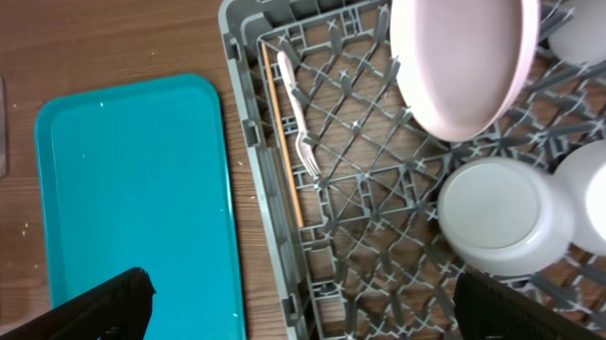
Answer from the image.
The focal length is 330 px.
the point at (90, 319) distance to camera: 7 centimeters
range to the point at (549, 184): 28 centimeters
the point at (331, 66) depth from viewpoint: 41 centimeters
nearer the camera, the point at (164, 298) or the point at (303, 14): the point at (303, 14)
